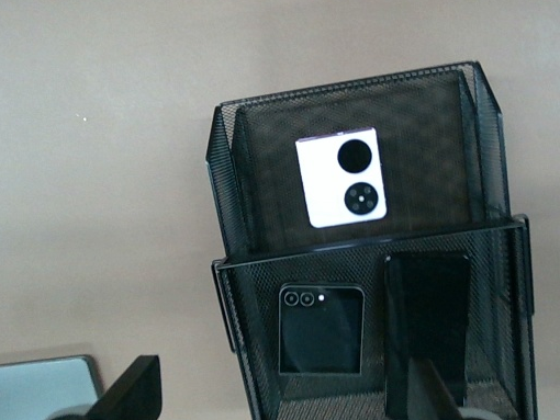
1. Whether the phone at [427, 284] is to the gripper's right. (yes/no)
Yes
2. how far ahead of the gripper tips is the phone at [427, 284] along its axis
18.6 centimetres
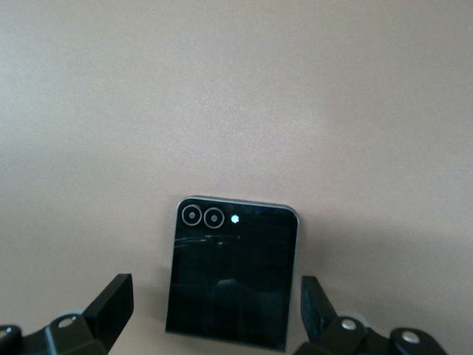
3. how far ahead of the gripper tips is the square black flip phone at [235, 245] along its axis
0.8 centimetres
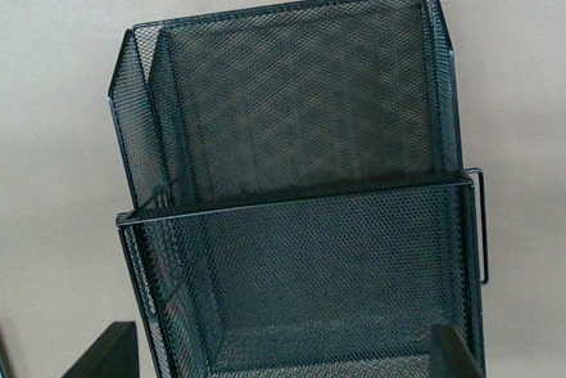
4. how far ahead of the gripper tips is the basket at [299, 232] along its axis
32.9 centimetres
